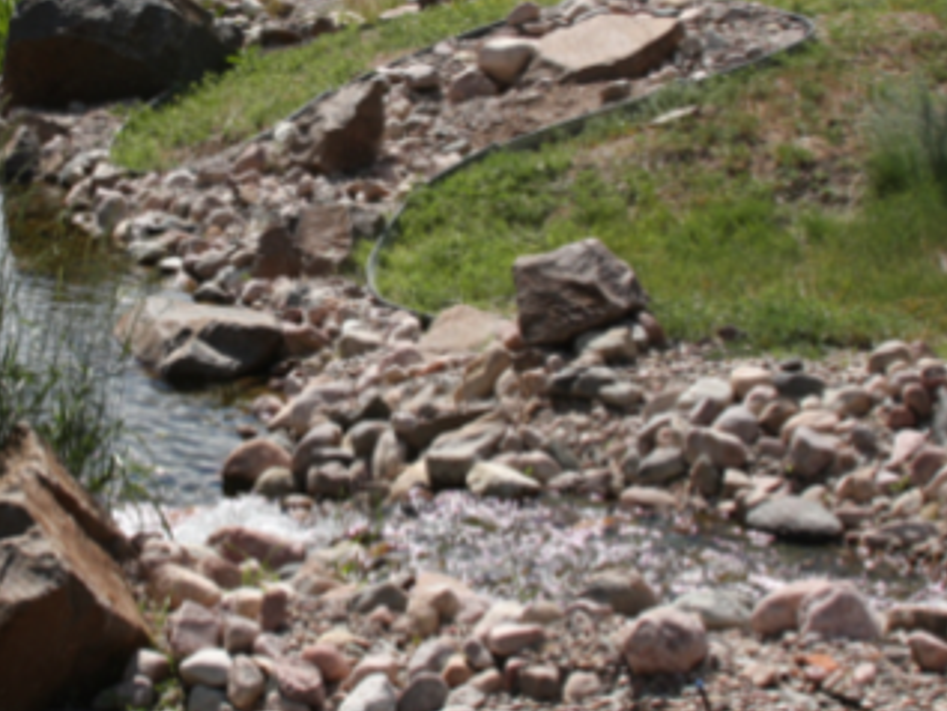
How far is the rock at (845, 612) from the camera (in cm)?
443.4
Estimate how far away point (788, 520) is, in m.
6.148
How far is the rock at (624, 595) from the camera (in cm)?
483.2
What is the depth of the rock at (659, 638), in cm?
409.8
